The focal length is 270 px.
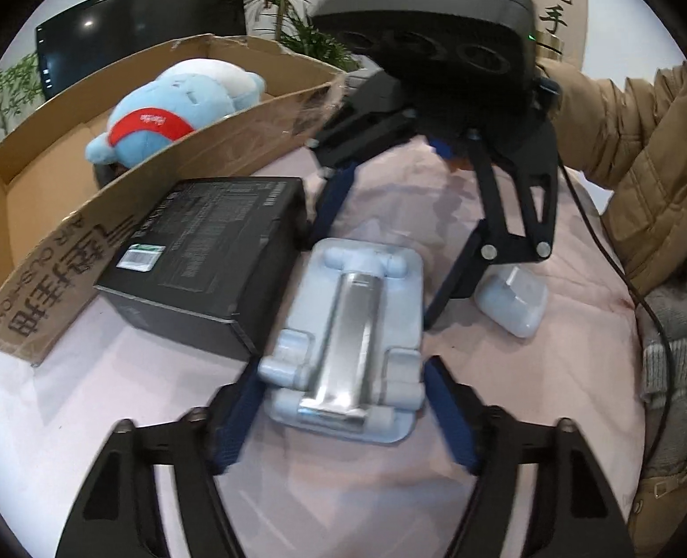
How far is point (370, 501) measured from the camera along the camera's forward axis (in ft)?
0.267

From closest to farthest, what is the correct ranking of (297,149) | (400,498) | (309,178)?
(400,498), (309,178), (297,149)

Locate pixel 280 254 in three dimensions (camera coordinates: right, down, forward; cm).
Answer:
(-3.1, -1.2, 13.3)

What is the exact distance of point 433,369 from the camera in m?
0.101

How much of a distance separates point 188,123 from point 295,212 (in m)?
0.119

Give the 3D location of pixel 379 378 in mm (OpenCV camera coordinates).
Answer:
(14, 40, 103)

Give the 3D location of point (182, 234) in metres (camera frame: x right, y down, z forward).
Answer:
(-0.082, -0.023, 0.120)

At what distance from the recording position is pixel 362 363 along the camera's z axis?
0.338 feet

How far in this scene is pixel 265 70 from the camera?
0.981 ft

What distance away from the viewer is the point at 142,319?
11.4 cm

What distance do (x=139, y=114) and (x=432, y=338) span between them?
9.81 inches

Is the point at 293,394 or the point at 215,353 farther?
the point at 215,353

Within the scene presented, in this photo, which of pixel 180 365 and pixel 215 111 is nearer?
pixel 180 365

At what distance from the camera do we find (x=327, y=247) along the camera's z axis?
0.468ft

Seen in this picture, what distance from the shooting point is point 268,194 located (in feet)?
0.450

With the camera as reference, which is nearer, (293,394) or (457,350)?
(293,394)

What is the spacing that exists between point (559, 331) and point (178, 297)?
20.3cm

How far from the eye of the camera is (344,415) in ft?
0.296

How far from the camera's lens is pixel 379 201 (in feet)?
0.677

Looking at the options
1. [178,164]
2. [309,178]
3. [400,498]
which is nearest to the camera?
[400,498]

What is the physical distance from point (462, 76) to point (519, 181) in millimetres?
55

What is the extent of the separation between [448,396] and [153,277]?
5.22 inches

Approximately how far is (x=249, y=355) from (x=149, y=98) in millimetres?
203
